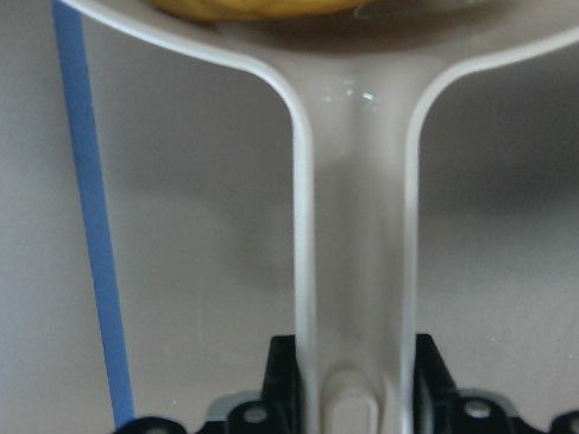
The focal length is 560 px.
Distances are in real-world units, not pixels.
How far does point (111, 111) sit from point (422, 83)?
0.13 meters

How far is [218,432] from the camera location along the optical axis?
0.11 meters

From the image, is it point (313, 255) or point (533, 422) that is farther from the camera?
point (533, 422)

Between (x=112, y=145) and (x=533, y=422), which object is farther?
(x=533, y=422)

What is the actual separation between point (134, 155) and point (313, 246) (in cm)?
11.2

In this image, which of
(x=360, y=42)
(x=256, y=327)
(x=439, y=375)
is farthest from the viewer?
(x=256, y=327)

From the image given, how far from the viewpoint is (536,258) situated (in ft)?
0.78

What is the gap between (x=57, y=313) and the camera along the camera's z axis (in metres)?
0.24

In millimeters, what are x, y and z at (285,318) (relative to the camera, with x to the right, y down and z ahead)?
(-2, 45, 246)

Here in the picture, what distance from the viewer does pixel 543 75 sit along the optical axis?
0.692ft

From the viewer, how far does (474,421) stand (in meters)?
0.10

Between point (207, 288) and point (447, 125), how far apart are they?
4.73 inches

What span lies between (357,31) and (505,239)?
0.12 m

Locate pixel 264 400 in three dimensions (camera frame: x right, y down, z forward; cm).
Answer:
(-0.5, 3.8, 11.5)

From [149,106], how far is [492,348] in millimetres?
183

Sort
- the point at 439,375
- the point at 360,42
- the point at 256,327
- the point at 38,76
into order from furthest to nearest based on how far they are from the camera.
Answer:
1. the point at 256,327
2. the point at 38,76
3. the point at 360,42
4. the point at 439,375

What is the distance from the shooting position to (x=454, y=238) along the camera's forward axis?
0.23 meters

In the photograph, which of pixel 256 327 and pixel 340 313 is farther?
pixel 256 327

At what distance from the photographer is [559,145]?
0.722ft

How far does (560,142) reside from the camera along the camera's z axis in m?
0.22

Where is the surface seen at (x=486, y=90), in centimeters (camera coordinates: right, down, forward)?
(7.6, -4.9, 21.3)

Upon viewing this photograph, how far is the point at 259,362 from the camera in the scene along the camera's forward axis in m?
0.25
